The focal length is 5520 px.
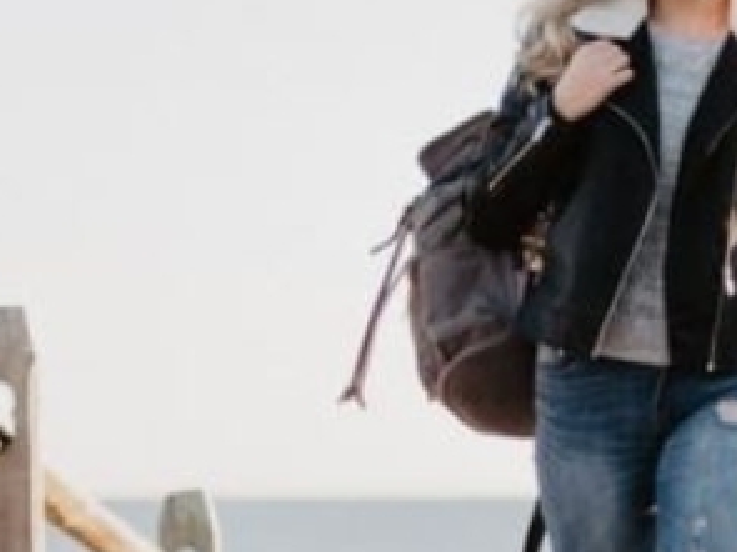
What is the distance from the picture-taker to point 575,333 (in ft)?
28.8

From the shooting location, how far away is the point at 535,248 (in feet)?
29.7

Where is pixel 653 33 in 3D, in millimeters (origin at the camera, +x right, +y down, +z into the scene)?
(457, -389, 8851)

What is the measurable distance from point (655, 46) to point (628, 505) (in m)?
0.75

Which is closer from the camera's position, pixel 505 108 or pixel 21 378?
pixel 505 108

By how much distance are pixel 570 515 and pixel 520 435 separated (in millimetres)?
694

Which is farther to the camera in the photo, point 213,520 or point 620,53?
point 213,520

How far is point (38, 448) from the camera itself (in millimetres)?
13864

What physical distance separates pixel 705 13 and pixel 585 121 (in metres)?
0.28

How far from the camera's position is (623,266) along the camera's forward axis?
343 inches

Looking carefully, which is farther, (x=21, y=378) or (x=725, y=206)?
(x=21, y=378)

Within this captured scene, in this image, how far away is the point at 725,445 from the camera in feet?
28.6

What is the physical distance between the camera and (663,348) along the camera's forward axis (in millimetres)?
8713

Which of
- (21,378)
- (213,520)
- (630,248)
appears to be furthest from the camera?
(213,520)

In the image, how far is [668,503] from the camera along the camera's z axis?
8.72m

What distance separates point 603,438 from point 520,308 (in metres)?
0.34

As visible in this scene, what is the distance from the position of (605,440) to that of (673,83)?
23.2 inches

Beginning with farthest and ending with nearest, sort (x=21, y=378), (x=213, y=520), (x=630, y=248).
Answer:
(x=213, y=520) > (x=21, y=378) > (x=630, y=248)

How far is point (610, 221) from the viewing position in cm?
873

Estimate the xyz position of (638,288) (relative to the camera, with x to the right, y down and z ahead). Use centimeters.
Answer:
(43, 2, 874)

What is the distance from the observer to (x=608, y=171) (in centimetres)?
875

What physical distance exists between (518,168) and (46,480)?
17.7 feet

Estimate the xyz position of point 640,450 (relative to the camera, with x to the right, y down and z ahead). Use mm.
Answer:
(438, 281, 8869)
